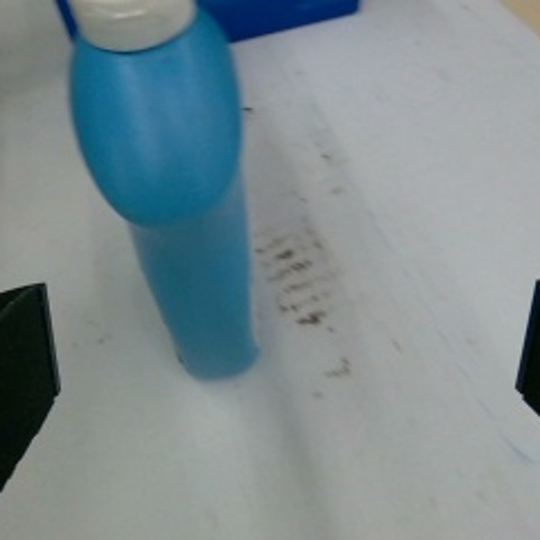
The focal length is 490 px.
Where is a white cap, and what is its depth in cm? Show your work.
Position in the image: (122, 25)
Opposite edges: (79, 25), (185, 25)
Size in the image = 185 − 79 = 106 px
Physical size ≈ 2.9 cm
Distance from the camera = focal length × physical size / size in the image = 490 × 2.9 / 106 = 13.4 cm
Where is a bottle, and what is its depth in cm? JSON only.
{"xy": [156, 97], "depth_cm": 13.9}
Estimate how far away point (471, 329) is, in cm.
26.3
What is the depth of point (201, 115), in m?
0.14
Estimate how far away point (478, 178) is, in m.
0.32
